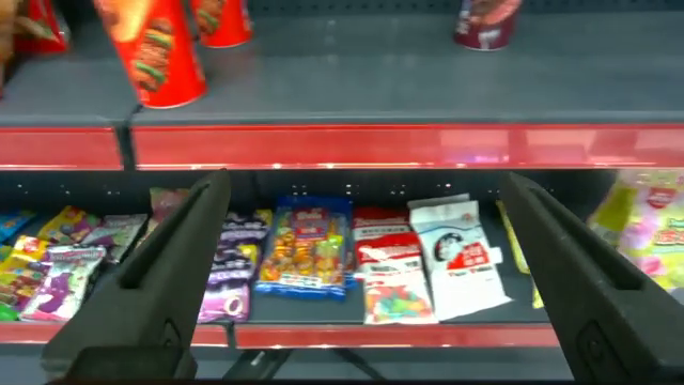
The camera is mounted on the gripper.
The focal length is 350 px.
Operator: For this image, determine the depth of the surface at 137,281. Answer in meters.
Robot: Its depth is about 0.082 meters.
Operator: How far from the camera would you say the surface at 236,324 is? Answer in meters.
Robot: It's about 0.592 meters away.
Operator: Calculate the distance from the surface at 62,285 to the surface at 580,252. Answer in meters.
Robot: Around 0.778 meters, point to point.
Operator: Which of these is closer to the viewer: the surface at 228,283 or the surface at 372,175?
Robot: The surface at 228,283 is nearer the lens.
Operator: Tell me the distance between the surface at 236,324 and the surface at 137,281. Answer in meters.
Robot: Around 0.559 meters, point to point.
